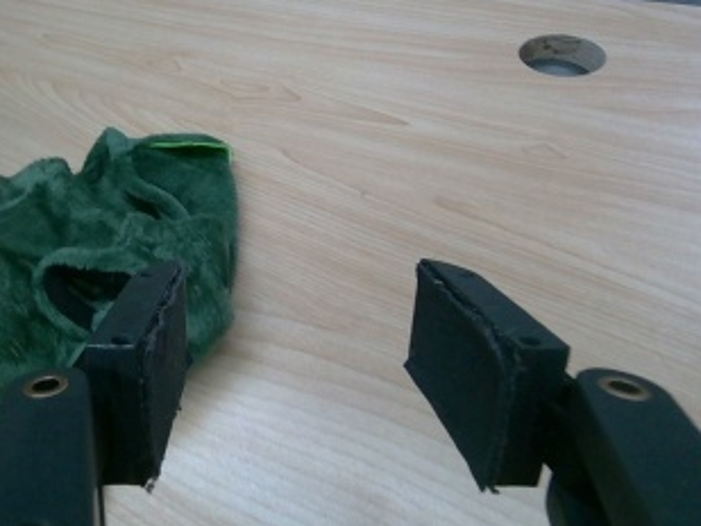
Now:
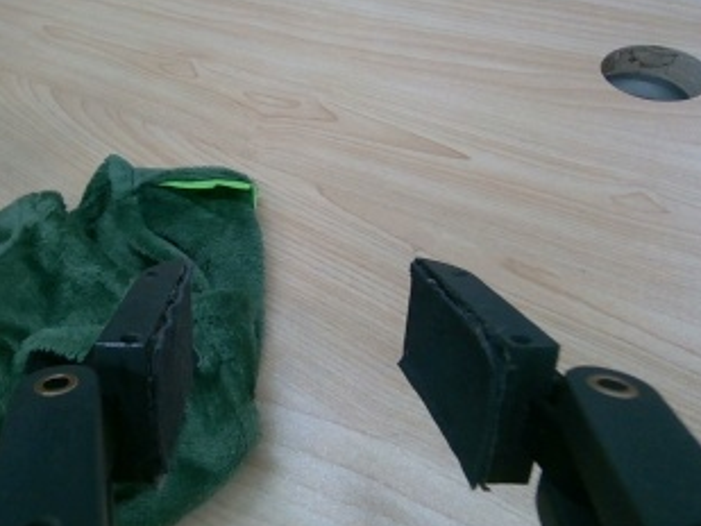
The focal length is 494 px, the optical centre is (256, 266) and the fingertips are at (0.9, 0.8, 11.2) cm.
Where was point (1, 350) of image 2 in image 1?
[21, 269]
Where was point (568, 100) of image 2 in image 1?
[490, 78]
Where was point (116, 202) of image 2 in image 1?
[114, 162]
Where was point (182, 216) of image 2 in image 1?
[169, 167]
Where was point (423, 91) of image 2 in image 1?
[372, 75]
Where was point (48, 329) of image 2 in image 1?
[61, 250]
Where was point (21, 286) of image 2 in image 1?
[36, 226]
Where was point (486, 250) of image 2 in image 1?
[420, 191]
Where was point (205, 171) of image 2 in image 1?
[187, 136]
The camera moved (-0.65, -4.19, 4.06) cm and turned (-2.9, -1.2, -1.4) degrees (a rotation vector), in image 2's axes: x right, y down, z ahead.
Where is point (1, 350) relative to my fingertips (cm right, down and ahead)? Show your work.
In image 1: (21, 269)
Lens distortion: small
Without the rotation = (21, 269) rotated by (2.9, 1.2, 1.4) degrees = (34, 239)
Shift in y = 239 − 350 = -111 px
Pixels from centre = 239 − 266 = -27 px
Depth = (focal length × move down − pixels from centre × move ahead) ÷ shift = (494 × (-4.19) − (-27) × 4.06) ÷ (-111) = (-2069.86 − (-109.62)) ÷ (-111) = -1960.24 ÷ (-111) = 17.7 cm
Right of the camera = (x − centre x) × depth ÷ focal length = (1 − 256) × 17.7 ÷ 494 = -9.1 cm
Down from the camera = (y − centre y) × depth ÷ focal length = (350 − 266) × 17.7 ÷ 494 = 3.0 cm
Offset = (right, down, depth) − fingertips = (-9.1, 3.0, 17.7) − (0.9, 0.8, 11.2) = (-10.0, 2.2, 6.5) cm
If I closed now, would that point be between the fingertips? no
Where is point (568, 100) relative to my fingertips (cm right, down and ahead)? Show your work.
In image 1: (490, 78)
Lens distortion: small
Without the rotation = (490, 78) rotated by (2.9, 1.2, 1.4) degrees = (513, 53)
Shift in x = 513 − 568 = -55 px
Pixels from centre = 513 − 256 = 257 px
Depth = (focal length × move right − pixels from centre × move ahead) ÷ shift = (494 × (-0.65) − 257 × 4.06) ÷ (-55) = (-321.1 − 1043.42) ÷ (-55) = -1364.52 ÷ (-55) = 24.8 cm
Right of the camera ≈ 15.9 cm
Down from the camera ≈ -8.4 cm
Offset = (right, down, depth) − fingertips = (15.9, -8.4, 24.8) − (0.9, 0.8, 11.2) = (15.0, -9.2, 13.6) cm
If I closed now, would that point be between the fingertips? no
